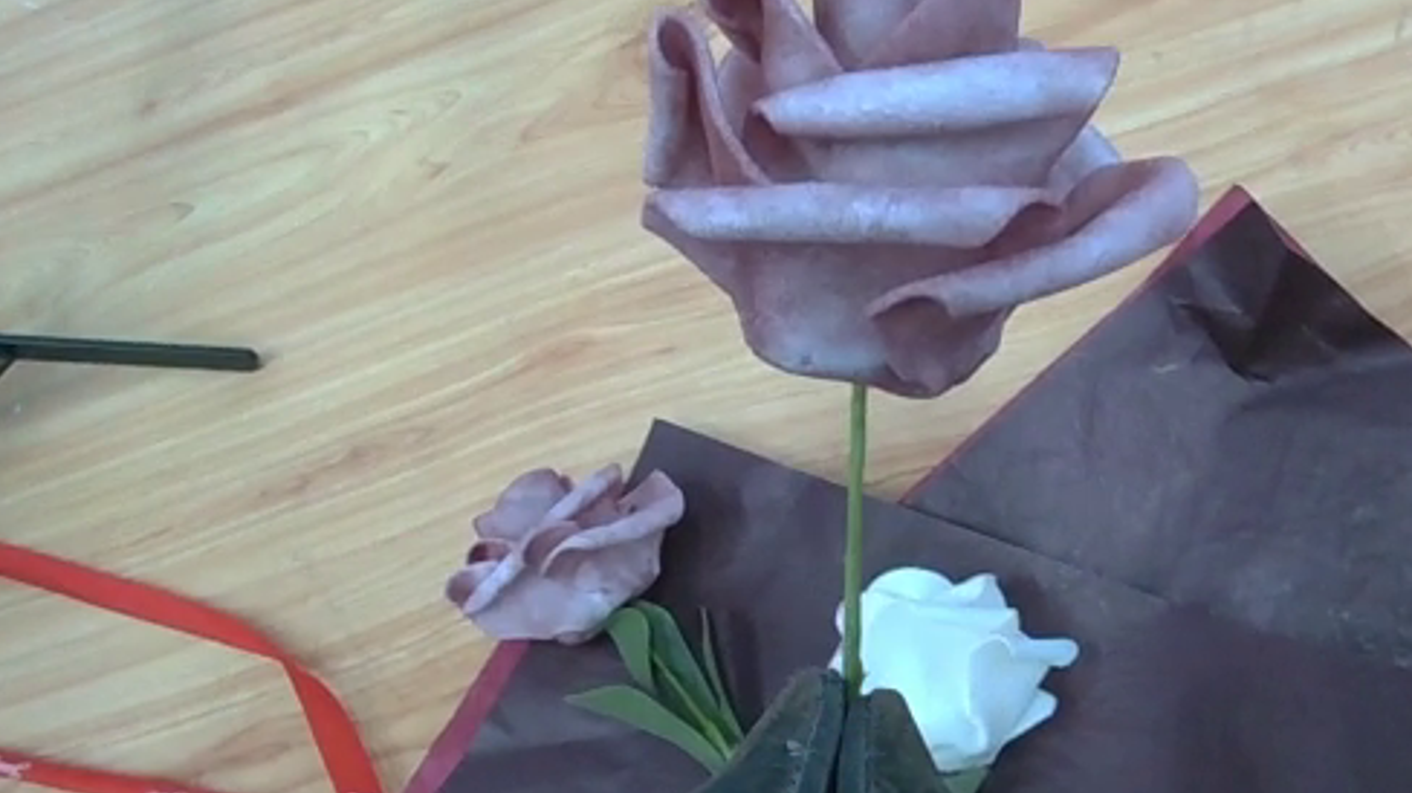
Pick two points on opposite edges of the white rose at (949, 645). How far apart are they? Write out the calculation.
True span ≈ 4.6 cm
Edge pixels: (883, 574), (1028, 731)
Span in pixels = sqrt((1028 - 883)^2 + (731 - 574)^2) = 214 px
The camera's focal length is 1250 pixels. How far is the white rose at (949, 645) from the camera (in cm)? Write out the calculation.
Distance = focal length * true span / span in pixels = 1250 * 4.6 / 214 = 26.9 cm
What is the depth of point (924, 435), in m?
0.308
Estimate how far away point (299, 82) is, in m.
0.403
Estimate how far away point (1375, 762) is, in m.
0.234
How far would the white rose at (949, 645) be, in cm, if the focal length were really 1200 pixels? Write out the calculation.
Distance = focal length * true span / span in pixels = 1200 * 4.6 / 214 = 25.8 cm
